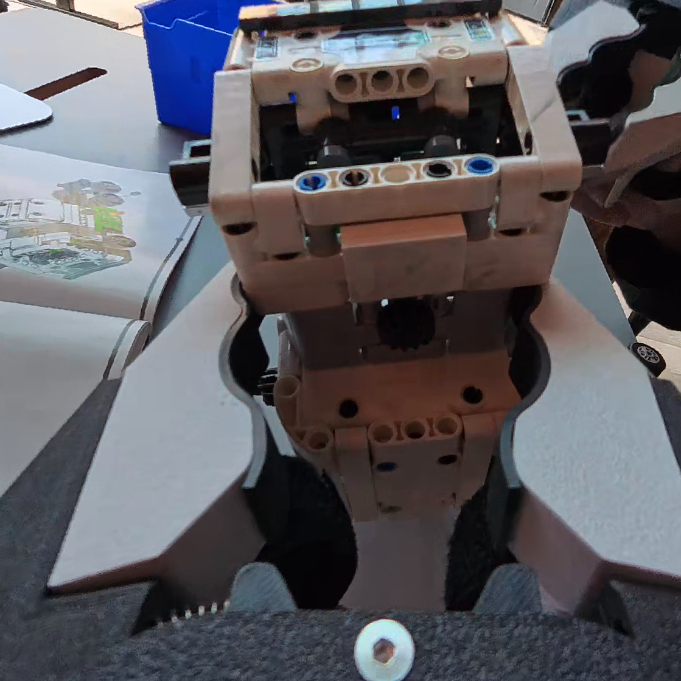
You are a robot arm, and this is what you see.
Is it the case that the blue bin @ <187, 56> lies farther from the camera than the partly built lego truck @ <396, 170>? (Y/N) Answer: Y.
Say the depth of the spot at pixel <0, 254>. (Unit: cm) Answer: Looks like 30.1 cm.
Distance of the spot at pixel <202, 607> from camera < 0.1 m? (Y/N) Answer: Y.
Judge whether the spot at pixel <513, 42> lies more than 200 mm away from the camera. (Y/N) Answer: N.
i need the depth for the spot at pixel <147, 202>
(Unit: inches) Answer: 15.6 in.
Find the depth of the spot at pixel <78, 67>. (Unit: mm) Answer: The camera is 565 mm from the spot at pixel <78, 67>.
